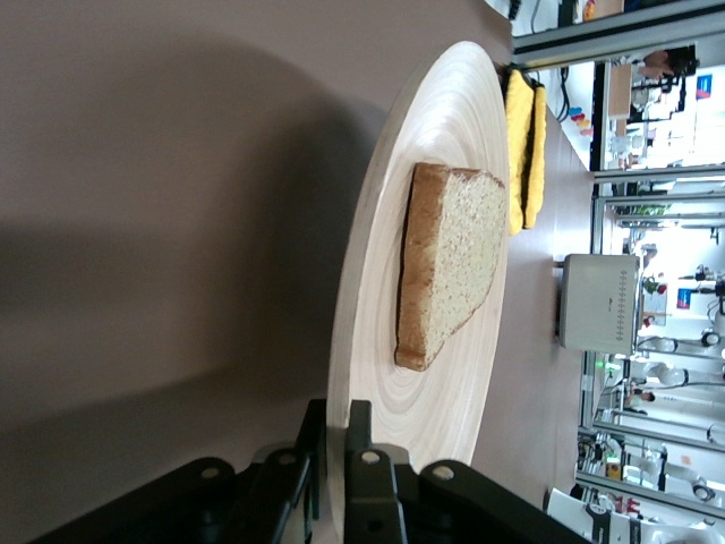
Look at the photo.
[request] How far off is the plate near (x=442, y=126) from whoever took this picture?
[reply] 24 cm
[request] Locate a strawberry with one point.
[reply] This image doesn't seem to have a strawberry in it.
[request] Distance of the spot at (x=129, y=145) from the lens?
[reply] 18 cm
